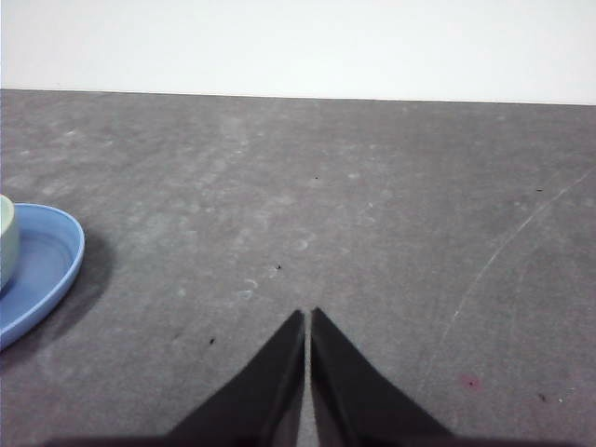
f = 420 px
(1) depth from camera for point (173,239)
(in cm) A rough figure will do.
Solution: 37 centimeters
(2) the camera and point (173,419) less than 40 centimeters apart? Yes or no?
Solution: Yes
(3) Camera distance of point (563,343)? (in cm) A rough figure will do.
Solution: 26 centimeters
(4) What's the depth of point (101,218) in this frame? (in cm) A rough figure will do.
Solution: 40 centimeters
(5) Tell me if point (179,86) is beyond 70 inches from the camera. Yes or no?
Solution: No
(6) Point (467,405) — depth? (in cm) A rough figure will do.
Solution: 23 centimeters
